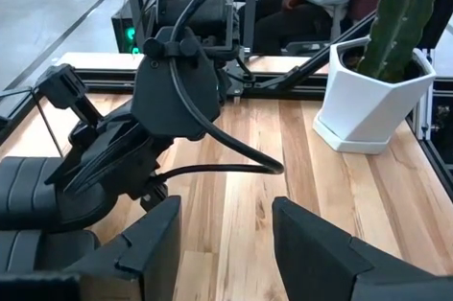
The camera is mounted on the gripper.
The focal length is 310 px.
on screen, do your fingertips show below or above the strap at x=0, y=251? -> Above
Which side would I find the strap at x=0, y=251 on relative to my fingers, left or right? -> left
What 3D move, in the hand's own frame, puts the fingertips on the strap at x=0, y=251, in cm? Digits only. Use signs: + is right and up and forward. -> -20.1, -12.5, 14.4
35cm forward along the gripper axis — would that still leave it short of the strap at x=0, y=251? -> No
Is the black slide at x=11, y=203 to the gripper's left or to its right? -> left
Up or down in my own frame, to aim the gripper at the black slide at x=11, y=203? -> down
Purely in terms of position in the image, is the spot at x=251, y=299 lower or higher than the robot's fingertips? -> Lower
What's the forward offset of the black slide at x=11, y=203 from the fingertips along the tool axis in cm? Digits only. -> 19.1
